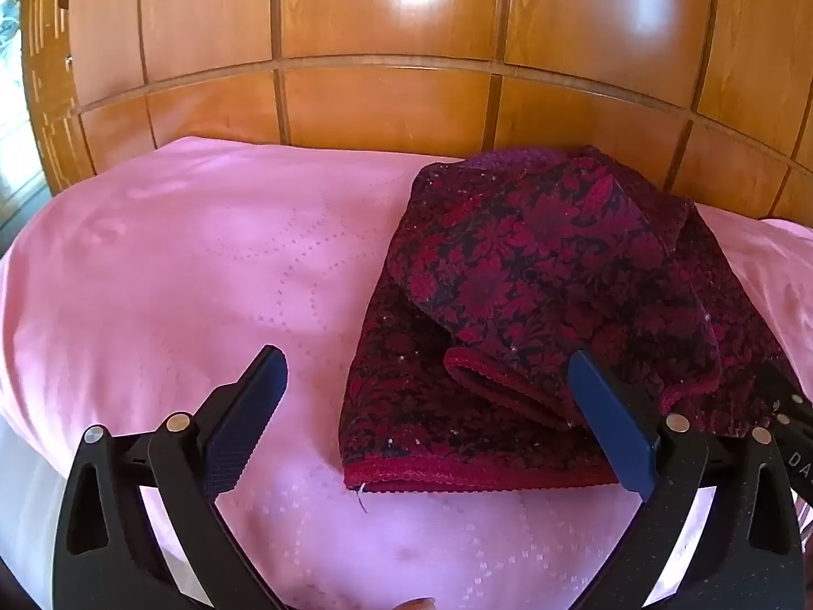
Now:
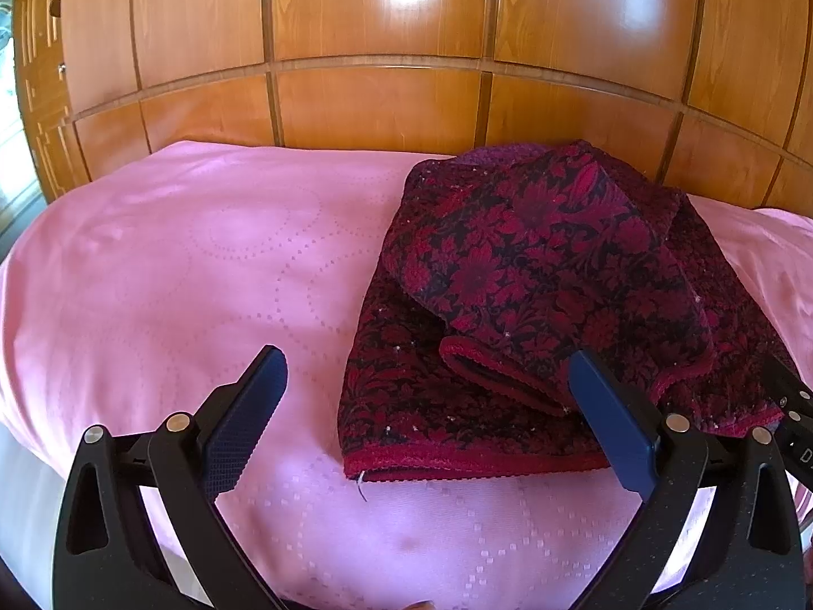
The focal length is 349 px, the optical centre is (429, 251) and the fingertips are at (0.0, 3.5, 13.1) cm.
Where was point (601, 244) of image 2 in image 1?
[613, 260]
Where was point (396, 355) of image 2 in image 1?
[400, 365]
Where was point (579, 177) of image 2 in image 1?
[593, 190]
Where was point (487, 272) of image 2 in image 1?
[495, 285]
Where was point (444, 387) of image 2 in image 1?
[448, 399]
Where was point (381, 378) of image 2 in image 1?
[384, 388]
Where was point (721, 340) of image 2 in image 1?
[726, 353]
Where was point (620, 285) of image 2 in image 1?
[630, 300]
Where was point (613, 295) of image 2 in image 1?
[622, 310]
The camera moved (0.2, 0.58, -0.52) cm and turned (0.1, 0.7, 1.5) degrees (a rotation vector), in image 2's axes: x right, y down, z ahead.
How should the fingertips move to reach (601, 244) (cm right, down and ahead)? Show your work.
Match in image 1: (613, 260)
Lens distortion: large, but it mostly cancels out here
Corrected for the turn = (613, 260) rotated by (-0.1, -0.7, -1.5) degrees = (608, 256)
Disparity in y = 256 − 244 = 12 px
Pixels from centre = 256 − 251 = 5 px
Depth = (focal length × move down − pixels from centre × move ahead) ÷ disparity = (349 × 0.58 − 5 × (-0.52)) ÷ 12 = (202.42 − (-2.6)) ÷ 12 = 205.02 ÷ 12 = 17.1 cm
Right of the camera ≈ 9.3 cm
Down from the camera ≈ -0.4 cm
Offset = (right, down, depth) − fingertips = (9.3, -0.4, 17.1) − (0.0, 3.5, 13.1) = (9.3, -3.9, 4.0) cm
Would the fingertips close on that exact spot? no
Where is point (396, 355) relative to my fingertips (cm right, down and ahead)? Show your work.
Match in image 1: (400, 365)
Lens distortion: too large to triangulate
Estimated depth ≈ 22.0 cm
Right of the camera ≈ -2.1 cm
Down from the camera ≈ 6.8 cm
Offset = (right, down, depth) − fingertips = (-2.1, 6.8, 22.0) − (0.0, 3.5, 13.1) = (-2.1, 3.3, 8.9) cm
Would the fingertips close on that exact spot? no
